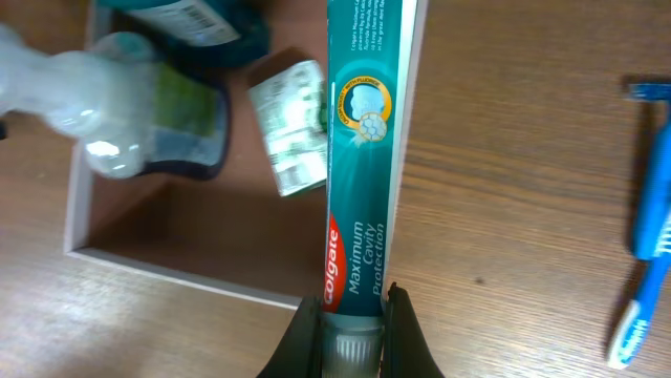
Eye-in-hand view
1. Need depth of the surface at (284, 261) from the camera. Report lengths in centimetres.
27.5 cm
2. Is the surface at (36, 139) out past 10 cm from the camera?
yes
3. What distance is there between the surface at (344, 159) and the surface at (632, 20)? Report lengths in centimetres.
27.3 cm
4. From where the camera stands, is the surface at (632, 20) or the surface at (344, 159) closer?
the surface at (344, 159)
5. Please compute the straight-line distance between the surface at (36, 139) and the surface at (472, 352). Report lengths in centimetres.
43.2 cm
